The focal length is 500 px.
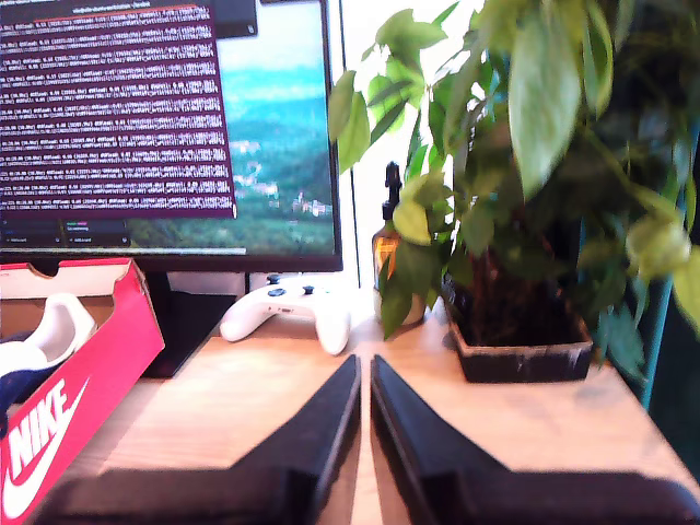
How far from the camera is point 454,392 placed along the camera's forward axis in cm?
48.1

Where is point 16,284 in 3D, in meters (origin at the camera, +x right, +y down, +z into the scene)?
(-0.369, 0.024, 0.543)

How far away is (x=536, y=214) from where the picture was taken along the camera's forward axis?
439mm

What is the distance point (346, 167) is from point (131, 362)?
286mm

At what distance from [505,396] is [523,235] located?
6.01 inches

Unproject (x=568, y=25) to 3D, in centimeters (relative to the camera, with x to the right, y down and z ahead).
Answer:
(11.3, -12.7, 26.8)

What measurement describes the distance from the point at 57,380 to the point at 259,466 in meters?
0.387

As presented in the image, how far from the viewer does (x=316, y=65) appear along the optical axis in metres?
0.427

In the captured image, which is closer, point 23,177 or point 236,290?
point 23,177

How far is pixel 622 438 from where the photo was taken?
414 millimetres

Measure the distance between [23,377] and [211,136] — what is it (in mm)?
253

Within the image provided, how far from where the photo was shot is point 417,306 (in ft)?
1.944

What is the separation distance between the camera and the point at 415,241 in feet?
1.516

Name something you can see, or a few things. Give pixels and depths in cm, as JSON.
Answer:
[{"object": "shoebox", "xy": [77, 383], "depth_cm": 41.4}]

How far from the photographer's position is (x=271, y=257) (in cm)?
49.5

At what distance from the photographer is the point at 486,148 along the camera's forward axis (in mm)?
417

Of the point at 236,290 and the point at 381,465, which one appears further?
the point at 236,290

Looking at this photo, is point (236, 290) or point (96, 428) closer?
point (96, 428)
